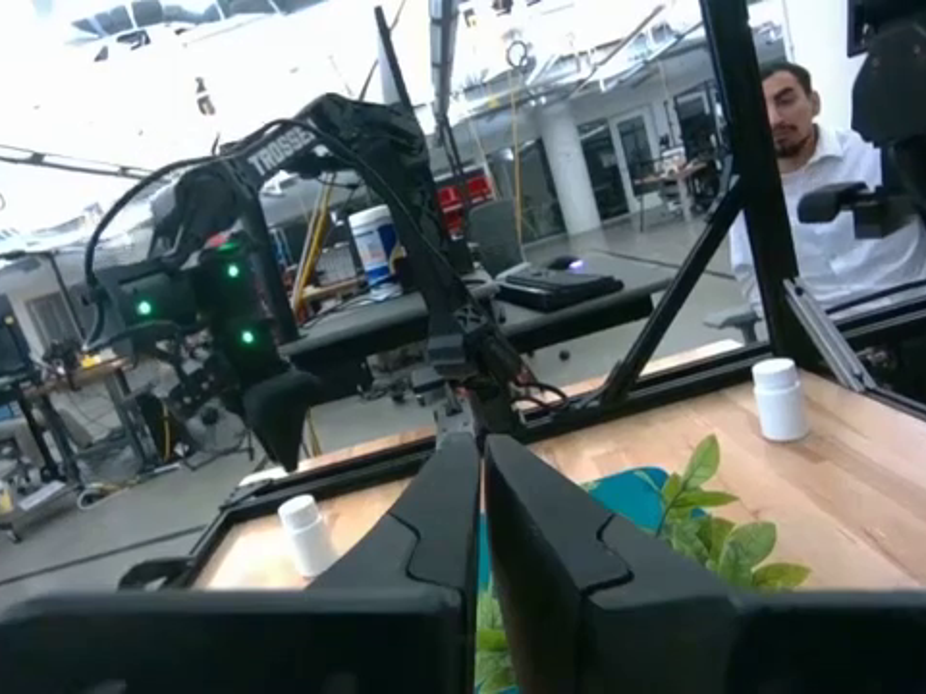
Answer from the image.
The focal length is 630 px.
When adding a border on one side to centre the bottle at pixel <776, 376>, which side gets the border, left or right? right
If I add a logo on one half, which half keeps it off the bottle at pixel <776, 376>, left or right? left
